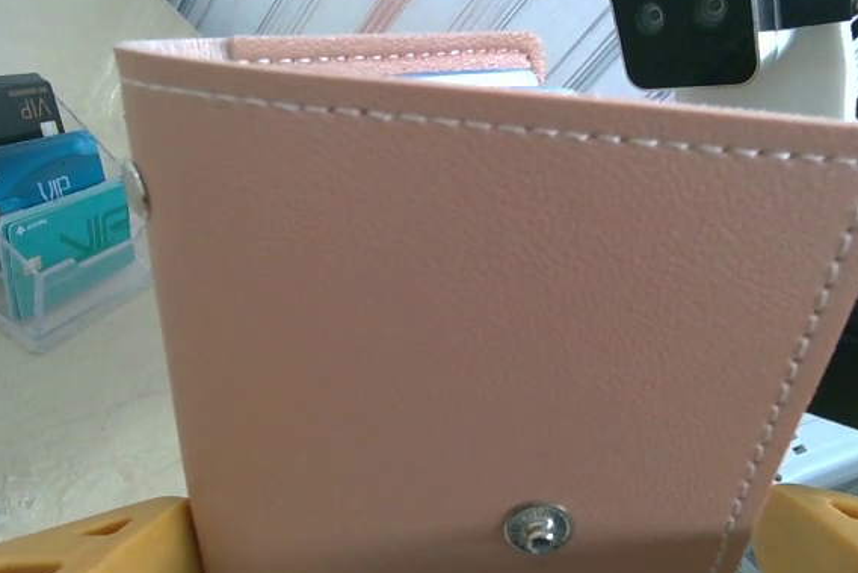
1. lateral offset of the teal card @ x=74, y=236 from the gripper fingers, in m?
0.227 meters to the left or so.
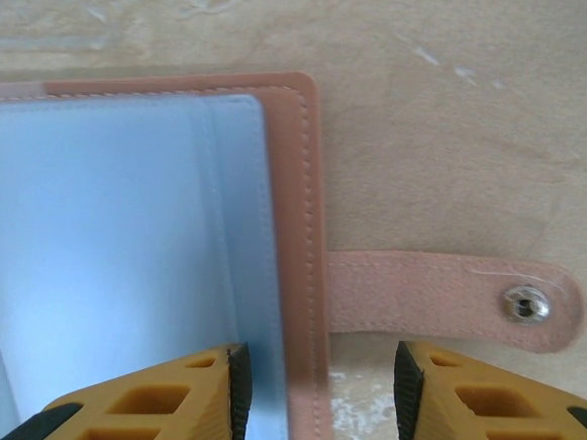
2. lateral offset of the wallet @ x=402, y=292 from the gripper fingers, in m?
0.020 meters to the right or so.
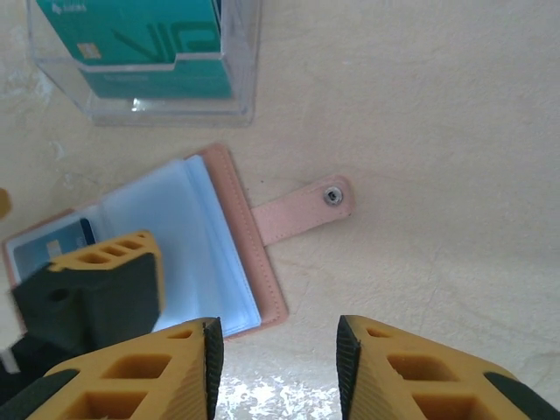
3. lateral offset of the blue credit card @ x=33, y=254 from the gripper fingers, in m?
0.153 meters to the left or so.
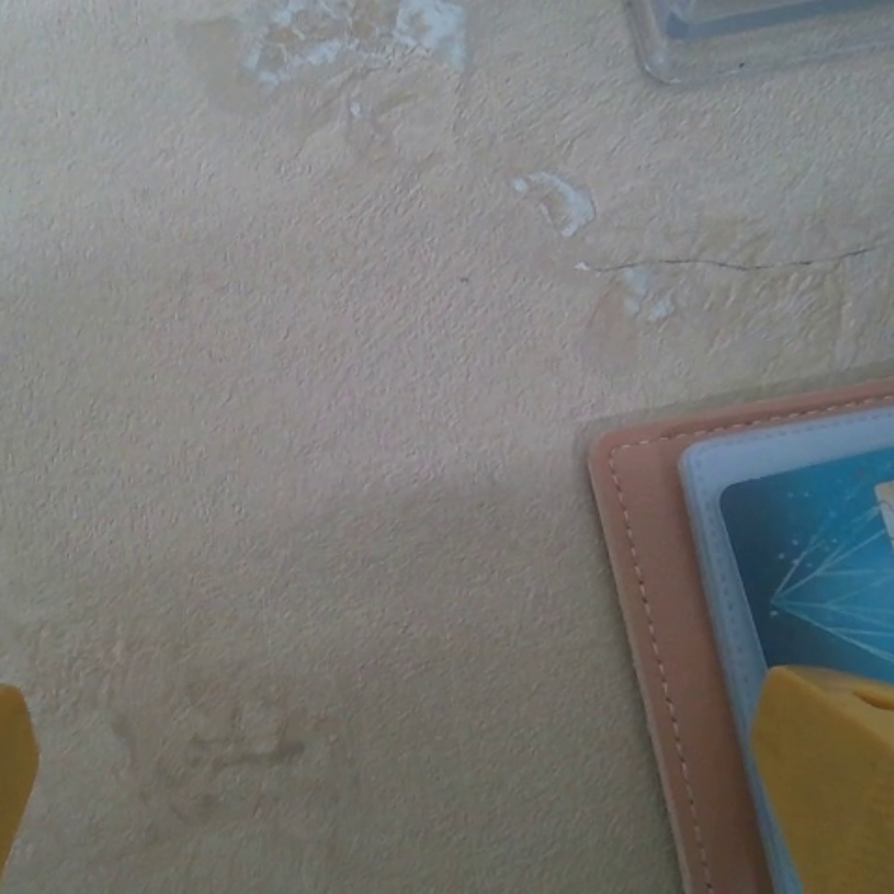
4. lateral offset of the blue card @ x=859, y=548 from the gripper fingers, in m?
0.071 meters to the right or so.
